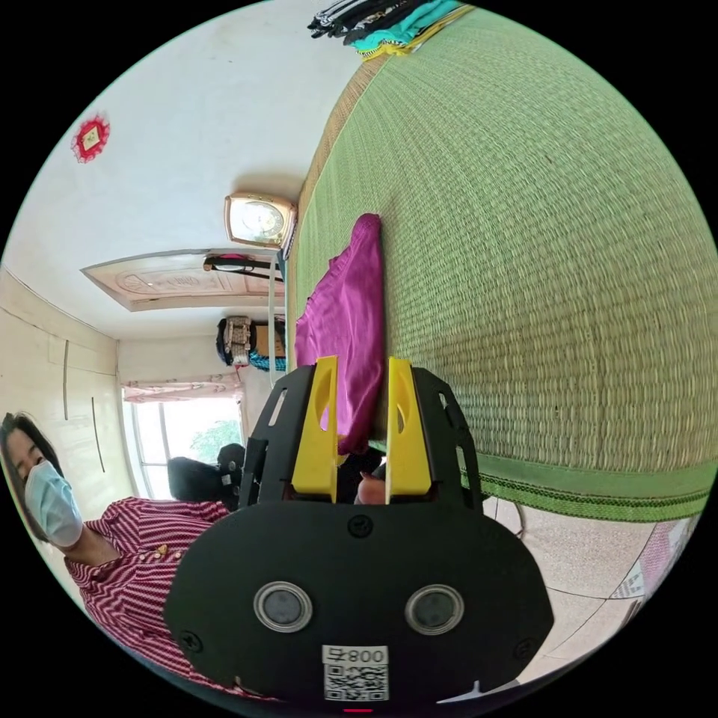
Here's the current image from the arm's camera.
Distance from pixel (497, 261) to pixel (470, 196)?
[a] 0.2 inches [b] 2.0 inches [c] 0.9 inches [d] 0.4 inches

[b]

Which lies at a shorter distance from the camera: pixel (297, 260) or pixel (491, 212)?
[a] pixel (297, 260) [b] pixel (491, 212)

[b]

Estimate the camera's range to pixel (297, 301).
[a] 15.7 inches [b] 10.3 inches [c] 36.9 inches [d] 24.1 inches

[d]

How much distance separates the camera from pixel (497, 261)?
[a] 2.1 inches [b] 3.4 inches

[b]

Work out whether pixel (247, 430) or pixel (470, 196) is the more distant one.
[a] pixel (470, 196) [b] pixel (247, 430)

[b]

What depth would a depth sensor at the camera report for pixel (244, 428)?
[a] 82.9 inches [b] 57.4 inches

[a]

